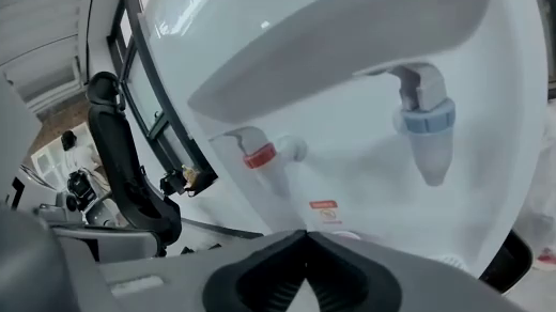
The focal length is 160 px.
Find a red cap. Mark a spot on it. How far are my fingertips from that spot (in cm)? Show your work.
Where the fingertips would meet: pixel (292, 230), depth ≈ 10.7 cm
Red cap: pixel (263, 155), depth ≈ 11.1 cm
Ahead = object depth - fingertip depth = 11.1 - 10.7 = 0.4 cm
Right of the fingertips ≈ -2.0 cm
Down from the fingertips ≈ -5.3 cm
Distance = √(ahead² + right² + down²) = √(0.4² + (-2.0)² + (-5.3)²) = 5.7 cm
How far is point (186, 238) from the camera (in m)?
1.279
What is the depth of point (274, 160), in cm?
11.6
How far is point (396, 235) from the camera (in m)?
0.164
